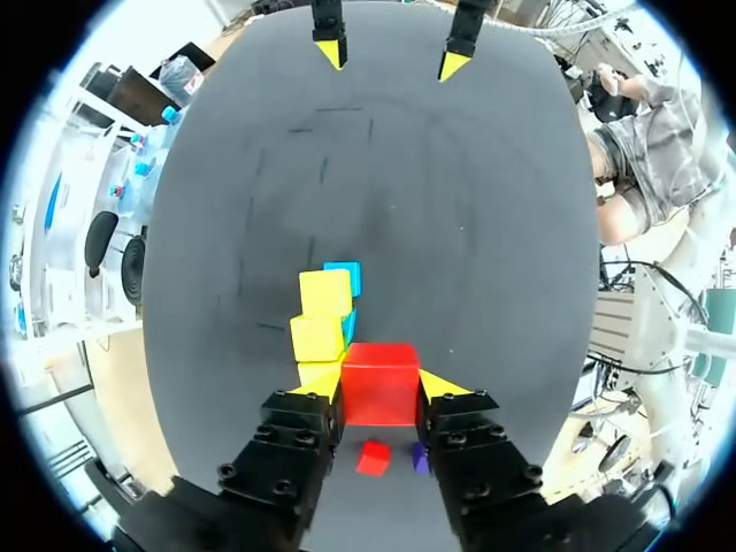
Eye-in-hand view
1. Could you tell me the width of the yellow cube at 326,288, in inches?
1.3 inches.
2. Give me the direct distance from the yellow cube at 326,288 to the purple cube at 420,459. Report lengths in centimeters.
21.6 centimeters.
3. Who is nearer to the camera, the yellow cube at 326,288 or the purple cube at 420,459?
The yellow cube.
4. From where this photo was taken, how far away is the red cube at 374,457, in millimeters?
215 millimeters.
